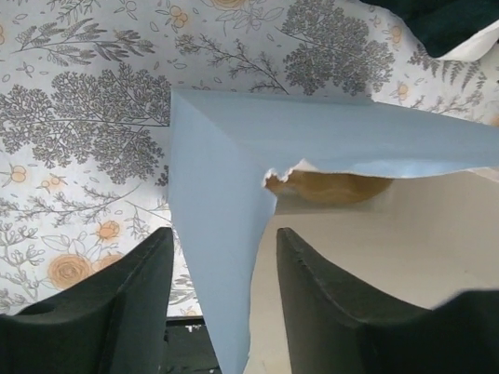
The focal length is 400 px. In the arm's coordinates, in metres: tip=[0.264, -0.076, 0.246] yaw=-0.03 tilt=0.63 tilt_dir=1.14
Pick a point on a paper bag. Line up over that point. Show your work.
Paper bag: pixel (221, 192)
Spot straight below the gripper: (227, 230)
Offset right in the image ≈ 0.006 m
Offset up in the image ≈ 0.004 m
Image right, in the arm's axes = (cos(yaw), sin(yaw)) = (cos(-0.03), sin(-0.03)) = (1.000, -0.030)
Image up, in the arm's axes = (-sin(yaw), cos(yaw)) = (0.030, 1.000)
Move = offset right × image right + offset up × image up = 0.006 × (1.000, -0.030) + 0.004 × (0.030, 1.000) = (0.006, 0.004) m
Goal = tip + move = (0.264, -0.076) + (0.006, 0.004) = (0.270, -0.072) m
Length of the move = √(0.006² + 0.004²) = 0.007 m
Lined up before moving (within 0.02 m)? 0.007 < 0.02, so yes
